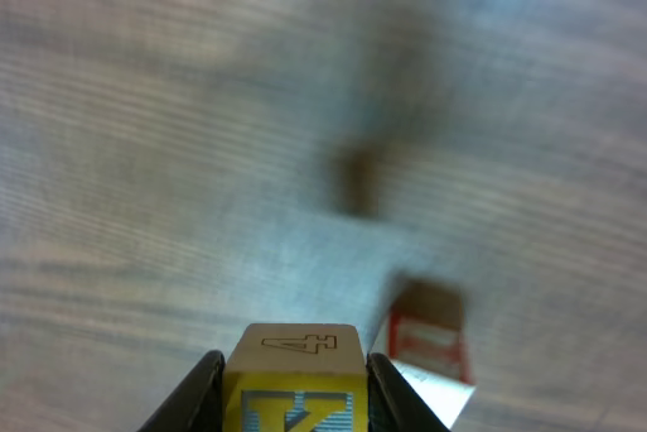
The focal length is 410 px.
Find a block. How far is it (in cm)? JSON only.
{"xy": [295, 374], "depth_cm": 8.1}
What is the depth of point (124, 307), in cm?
19.3
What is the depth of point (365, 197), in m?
0.143
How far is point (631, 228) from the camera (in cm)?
12.6
